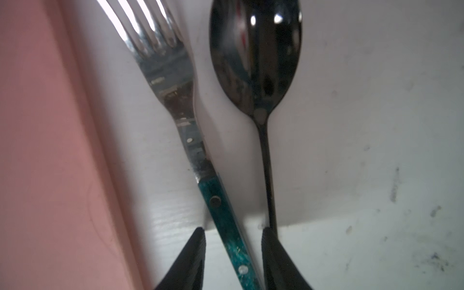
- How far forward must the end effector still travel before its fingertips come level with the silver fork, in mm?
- Around 23mm.
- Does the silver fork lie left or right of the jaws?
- Left.
